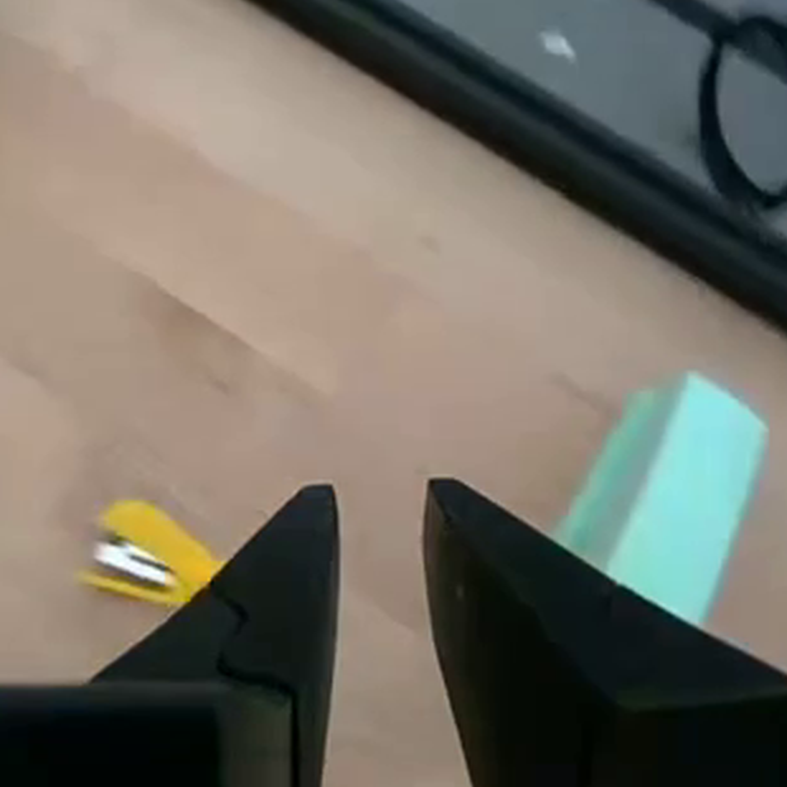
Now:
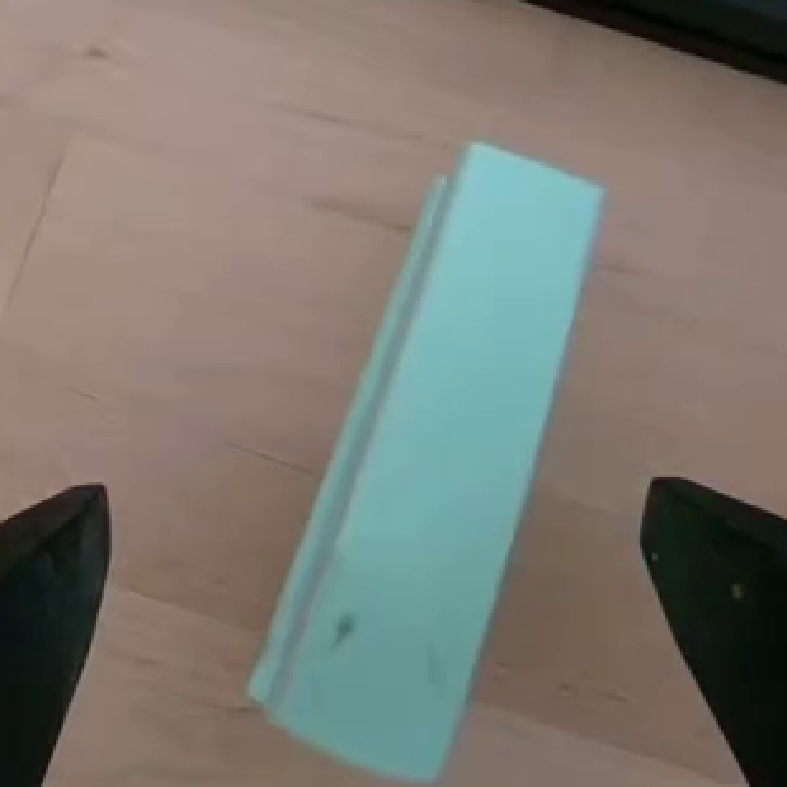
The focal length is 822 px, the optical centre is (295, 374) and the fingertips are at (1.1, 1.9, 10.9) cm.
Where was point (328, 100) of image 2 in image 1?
[573, 315]
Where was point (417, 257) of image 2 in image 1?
[631, 436]
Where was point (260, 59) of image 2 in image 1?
[532, 276]
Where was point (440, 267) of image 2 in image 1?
[669, 443]
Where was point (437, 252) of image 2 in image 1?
[668, 433]
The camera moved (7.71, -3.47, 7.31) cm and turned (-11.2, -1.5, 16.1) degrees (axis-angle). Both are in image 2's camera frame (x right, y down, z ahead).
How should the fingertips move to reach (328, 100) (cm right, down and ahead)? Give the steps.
In image 1: (573, 315)
Lens distortion: small
Corrected for the turn = (573, 315) rotated by (11.2, 1.5, -16.1) degrees = (558, 66)
Shift in x = 558 - 328 = 230 px
Pixels from centre = 558 - 295 = 263 px
Depth = (focal length × move right - pixels from centre × move ahead) / shift = (822 × 7.71 - 263 × 7.31) / 230 = (6337.62 - 1922.53) / 230 = 4415.09 / 230 = 19.2 cm
Right of the camera = (x - centre x) × depth / focal length = (328 - 295) × 19.2 / 822 = 0.8 cm
Down from the camera = (y - centre y) × depth / focal length = (100 - 374) × 19.2 / 822 = -6.4 cm
From the fingertips = (right, down, depth) - fingertips = (0.8, -6.4, 19.2) - (1.1, 1.9, 10.9) = (-0.3, -8.3, 8.3) cm
Between the fingers? no
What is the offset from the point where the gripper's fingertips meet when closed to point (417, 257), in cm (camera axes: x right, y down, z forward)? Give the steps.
In image 1: (631, 436)
Lens distortion: small
Corrected for the turn = (631, 436) rotated by (11.2, 1.5, -16.1) degrees = (643, 175)
Shift in x = 643 - 417 = 226 px
Pixels from centre = 643 - 295 = 348 px
Depth = (focal length × move right - pixels from centre × move ahead) / shift = (822 × 7.71 - 348 × 7.31) / 226 = (6337.62 - 2543.88) / 226 = 3793.74 / 226 = 16.8 cm
Right of the camera = (x - centre x) × depth / focal length = (417 - 295) × 16.8 / 822 = 2.5 cm
Down from the camera = (y - centre y) × depth / focal length = (257 - 374) × 16.8 / 822 = -2.4 cm
From the fingertips = (right, down, depth) - fingertips = (2.5, -2.4, 16.8) - (1.1, 1.9, 10.9) = (1.4, -4.3, 5.9) cm
Between the fingers? no
